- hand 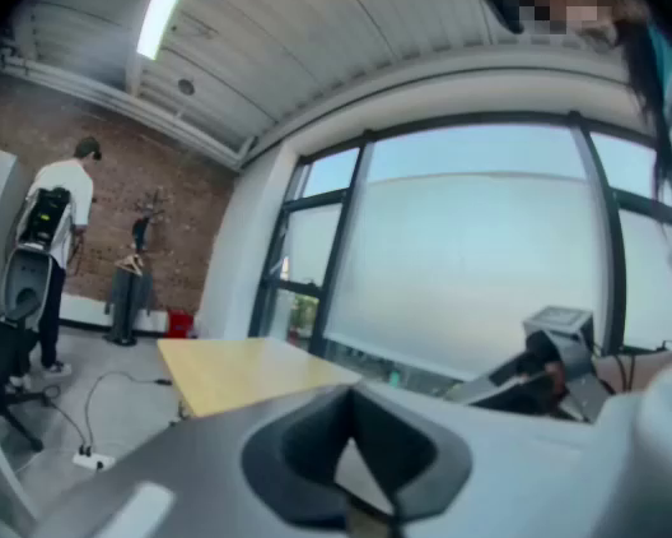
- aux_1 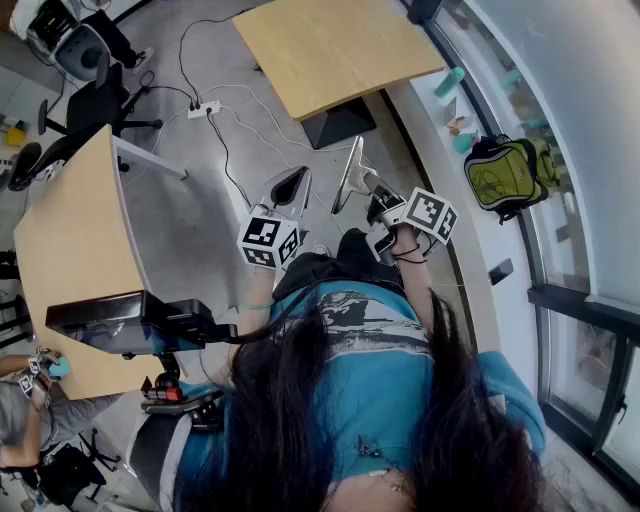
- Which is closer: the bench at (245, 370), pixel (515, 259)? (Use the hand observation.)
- the bench at (245, 370)
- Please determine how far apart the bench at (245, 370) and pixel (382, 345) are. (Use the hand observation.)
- 843 millimetres
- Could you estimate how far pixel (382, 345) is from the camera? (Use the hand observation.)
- 1139 millimetres
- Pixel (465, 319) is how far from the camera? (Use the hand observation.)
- 890 millimetres
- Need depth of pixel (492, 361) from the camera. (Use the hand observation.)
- 750 millimetres
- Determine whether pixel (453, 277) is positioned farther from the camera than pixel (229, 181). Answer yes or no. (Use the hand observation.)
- no
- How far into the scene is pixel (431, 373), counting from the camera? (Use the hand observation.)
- 941 millimetres
